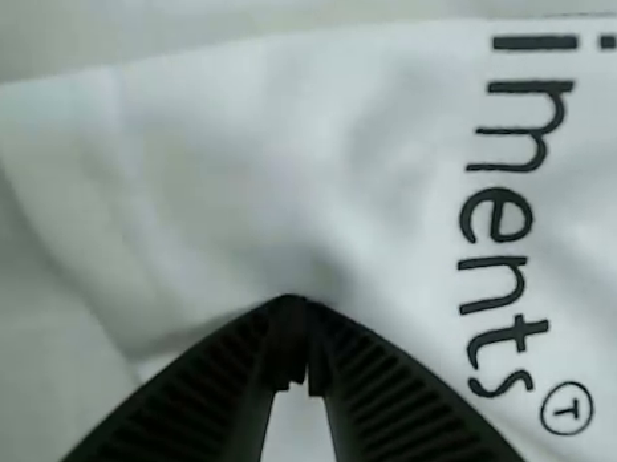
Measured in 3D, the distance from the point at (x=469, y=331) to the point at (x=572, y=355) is 1 inch.
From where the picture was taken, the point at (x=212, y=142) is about 4 inches away.
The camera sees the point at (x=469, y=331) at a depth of 5 inches.
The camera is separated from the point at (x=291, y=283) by 5 inches.
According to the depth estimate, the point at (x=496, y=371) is 5 inches from the camera.
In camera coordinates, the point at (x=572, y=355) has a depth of 5 inches.
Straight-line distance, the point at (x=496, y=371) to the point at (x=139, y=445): 3 inches.
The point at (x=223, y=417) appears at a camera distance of 4 inches.
